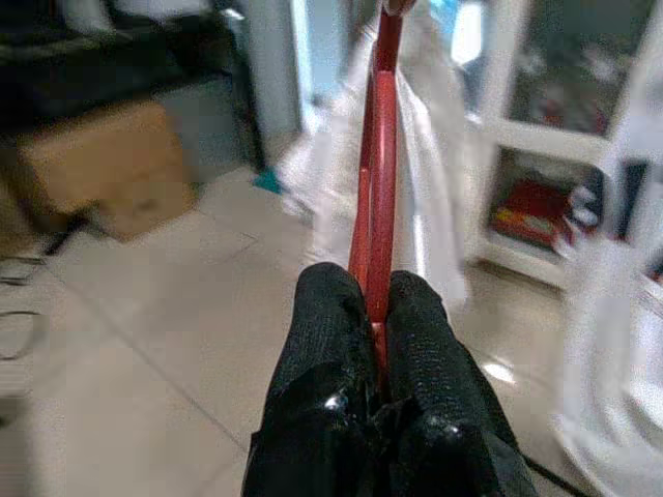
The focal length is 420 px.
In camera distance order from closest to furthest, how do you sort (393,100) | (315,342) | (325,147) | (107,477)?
(315,342), (393,100), (325,147), (107,477)

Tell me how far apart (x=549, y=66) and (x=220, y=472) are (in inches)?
44.84

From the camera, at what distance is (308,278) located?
88 mm

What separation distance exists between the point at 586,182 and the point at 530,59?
1.959 ft

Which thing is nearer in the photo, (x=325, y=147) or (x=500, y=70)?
(x=325, y=147)

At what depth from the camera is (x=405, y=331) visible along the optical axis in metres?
0.07

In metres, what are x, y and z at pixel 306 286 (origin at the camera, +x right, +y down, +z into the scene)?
(-0.005, 0.008, 0.085)

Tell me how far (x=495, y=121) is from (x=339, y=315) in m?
1.10

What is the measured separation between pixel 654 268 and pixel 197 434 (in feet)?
2.86

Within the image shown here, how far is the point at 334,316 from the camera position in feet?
0.24

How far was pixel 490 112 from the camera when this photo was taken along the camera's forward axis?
1039 mm

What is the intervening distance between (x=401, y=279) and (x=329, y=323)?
25 mm

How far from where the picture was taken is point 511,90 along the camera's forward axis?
99.9 cm

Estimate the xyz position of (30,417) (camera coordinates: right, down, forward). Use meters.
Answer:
(-0.679, 0.394, 0.960)

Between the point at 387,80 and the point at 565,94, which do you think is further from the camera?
the point at 565,94

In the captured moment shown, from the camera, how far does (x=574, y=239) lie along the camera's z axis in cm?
54.9

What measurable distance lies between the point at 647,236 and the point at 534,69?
0.69 meters

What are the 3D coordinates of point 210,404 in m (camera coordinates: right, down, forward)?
(-0.270, 0.365, 0.959)

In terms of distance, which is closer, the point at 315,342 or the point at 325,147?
the point at 315,342

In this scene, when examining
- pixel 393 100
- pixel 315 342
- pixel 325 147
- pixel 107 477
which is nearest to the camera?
pixel 315 342

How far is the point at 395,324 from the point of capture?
7.5 centimetres

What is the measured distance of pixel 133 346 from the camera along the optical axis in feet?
3.62

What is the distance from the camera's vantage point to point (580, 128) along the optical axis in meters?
0.97
